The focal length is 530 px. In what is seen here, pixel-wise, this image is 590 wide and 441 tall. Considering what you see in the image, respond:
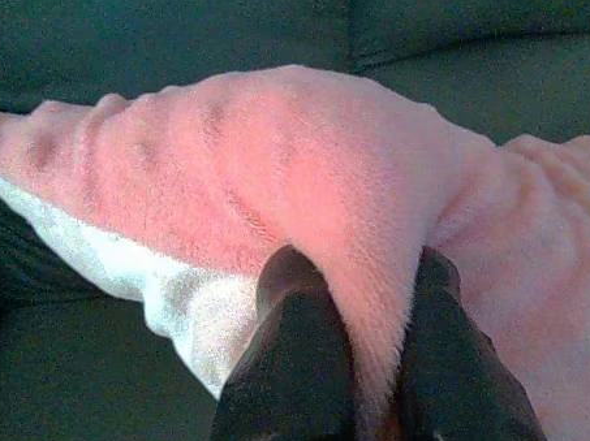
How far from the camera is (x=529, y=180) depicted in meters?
0.136

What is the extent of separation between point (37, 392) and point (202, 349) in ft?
1.479

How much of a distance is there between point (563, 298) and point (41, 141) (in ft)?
0.446

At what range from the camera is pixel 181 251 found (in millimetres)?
119

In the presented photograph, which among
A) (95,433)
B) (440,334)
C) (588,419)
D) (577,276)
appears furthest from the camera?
(95,433)

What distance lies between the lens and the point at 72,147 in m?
0.139

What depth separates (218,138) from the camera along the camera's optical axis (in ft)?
0.372

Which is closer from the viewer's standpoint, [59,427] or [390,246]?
[390,246]

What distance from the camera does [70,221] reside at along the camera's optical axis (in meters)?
0.139

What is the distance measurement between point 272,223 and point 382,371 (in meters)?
0.042

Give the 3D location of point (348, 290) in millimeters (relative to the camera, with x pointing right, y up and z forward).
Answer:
(7, -9, 71)

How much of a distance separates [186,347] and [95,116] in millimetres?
69

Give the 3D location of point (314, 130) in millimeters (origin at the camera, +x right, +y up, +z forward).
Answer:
(4, 16, 95)

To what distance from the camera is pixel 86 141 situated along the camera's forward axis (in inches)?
5.42

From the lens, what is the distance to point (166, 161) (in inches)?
4.90

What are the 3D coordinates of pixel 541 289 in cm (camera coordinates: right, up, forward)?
(5.4, -1.5, 11.4)

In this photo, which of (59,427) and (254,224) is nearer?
(254,224)

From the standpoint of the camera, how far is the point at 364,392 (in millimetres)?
65

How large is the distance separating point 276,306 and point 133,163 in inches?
2.99

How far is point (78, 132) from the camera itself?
140 millimetres

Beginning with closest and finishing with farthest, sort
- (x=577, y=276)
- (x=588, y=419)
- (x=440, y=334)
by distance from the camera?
1. (x=440, y=334)
2. (x=588, y=419)
3. (x=577, y=276)

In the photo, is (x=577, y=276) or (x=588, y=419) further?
(x=577, y=276)
